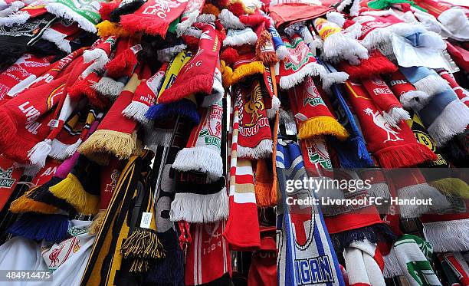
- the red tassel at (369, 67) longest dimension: 8.0 in
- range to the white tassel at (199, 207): 35.2 in
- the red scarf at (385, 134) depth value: 40.0 in
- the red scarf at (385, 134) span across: 5.8 in
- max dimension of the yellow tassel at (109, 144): 6.9 in
